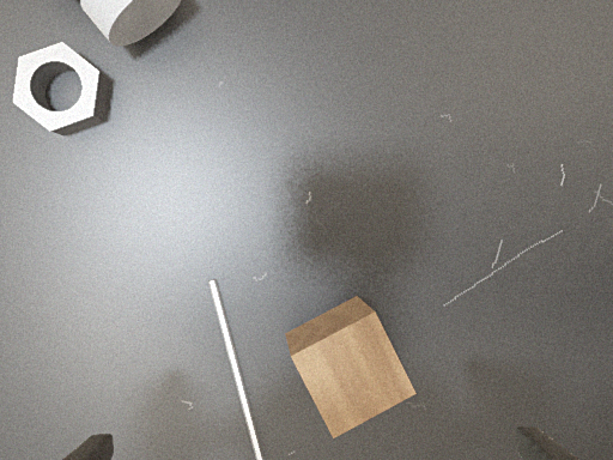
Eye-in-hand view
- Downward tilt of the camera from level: 84 degrees
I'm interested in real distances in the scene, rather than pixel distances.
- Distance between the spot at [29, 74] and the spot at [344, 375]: 14 cm
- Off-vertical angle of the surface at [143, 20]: 0 degrees
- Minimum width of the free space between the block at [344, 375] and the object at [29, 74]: 10 cm
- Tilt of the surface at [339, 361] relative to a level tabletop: 0 degrees
